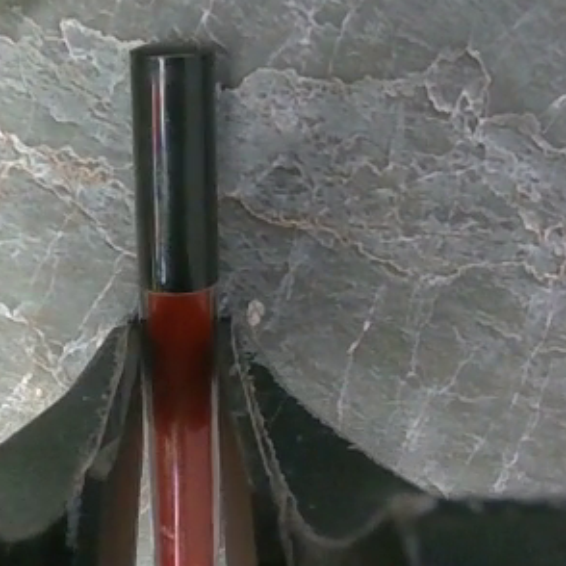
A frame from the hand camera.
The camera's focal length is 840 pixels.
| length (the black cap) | 0.039 m. |
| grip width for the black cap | 0.013 m. |
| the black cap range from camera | 0.126 m. |
